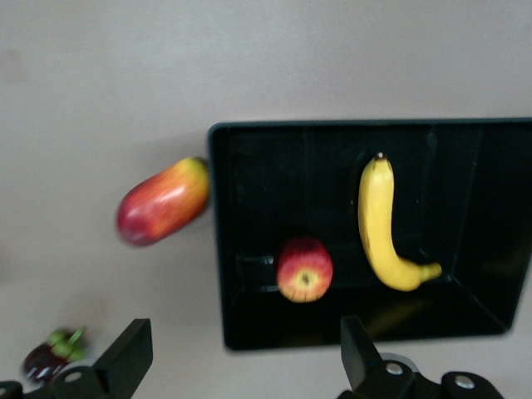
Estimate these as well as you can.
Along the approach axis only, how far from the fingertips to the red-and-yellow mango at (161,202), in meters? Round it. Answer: 0.17 meters
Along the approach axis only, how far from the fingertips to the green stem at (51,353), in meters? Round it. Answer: 0.22 meters
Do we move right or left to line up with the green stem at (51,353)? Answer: Left
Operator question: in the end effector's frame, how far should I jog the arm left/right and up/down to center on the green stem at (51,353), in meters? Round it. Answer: 0.26 meters to the left; 0.15 meters down
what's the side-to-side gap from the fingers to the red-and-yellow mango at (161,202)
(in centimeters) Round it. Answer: 10 centimeters to the left
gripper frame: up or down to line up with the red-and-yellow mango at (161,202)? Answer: Up
